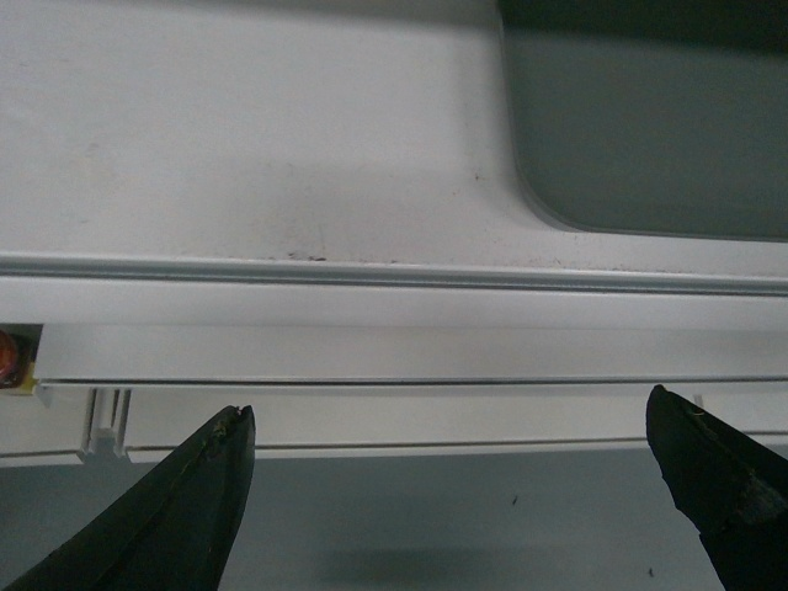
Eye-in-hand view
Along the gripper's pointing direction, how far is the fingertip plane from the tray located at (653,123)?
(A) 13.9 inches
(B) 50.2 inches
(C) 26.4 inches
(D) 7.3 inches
(D) 7.3 inches
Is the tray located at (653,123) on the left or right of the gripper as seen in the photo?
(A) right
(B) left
(A) right
